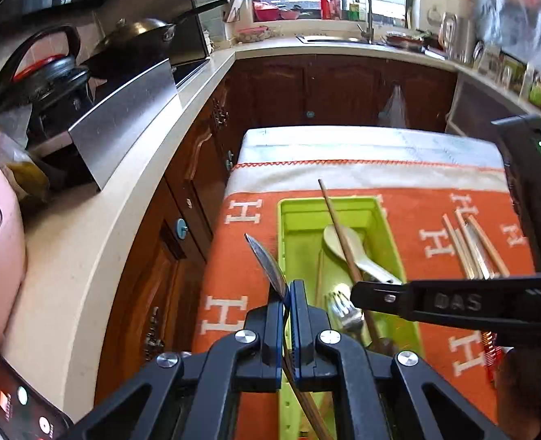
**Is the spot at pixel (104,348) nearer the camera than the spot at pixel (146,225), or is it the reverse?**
spot at pixel (104,348)

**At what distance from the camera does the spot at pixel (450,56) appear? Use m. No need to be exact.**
0.86

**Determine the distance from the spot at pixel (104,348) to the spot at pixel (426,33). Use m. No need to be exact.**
1.84

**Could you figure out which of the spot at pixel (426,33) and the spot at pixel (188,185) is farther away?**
spot at pixel (426,33)

